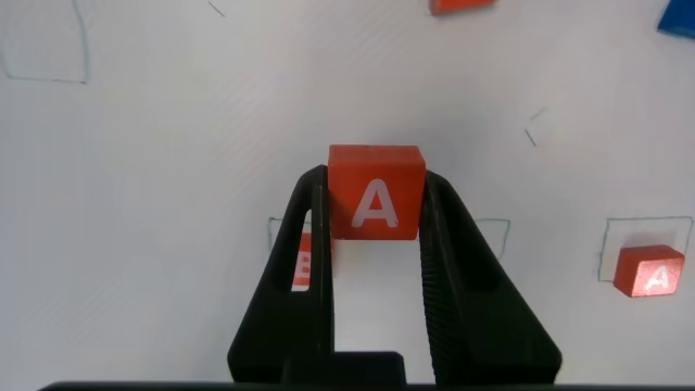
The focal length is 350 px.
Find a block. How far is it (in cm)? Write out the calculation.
Location: (375, 172)
Edges: (329, 192), (422, 192)
Apparent size = 422 − 329 = 93 px
True size ≈ 2.9 cm
Distance from the camera = focal length × true size ÷ apparent size = 350 × 2.9 ÷ 93 = 10.9 cm
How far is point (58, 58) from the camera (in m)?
0.181
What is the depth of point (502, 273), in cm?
8.1
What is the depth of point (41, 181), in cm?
20.3
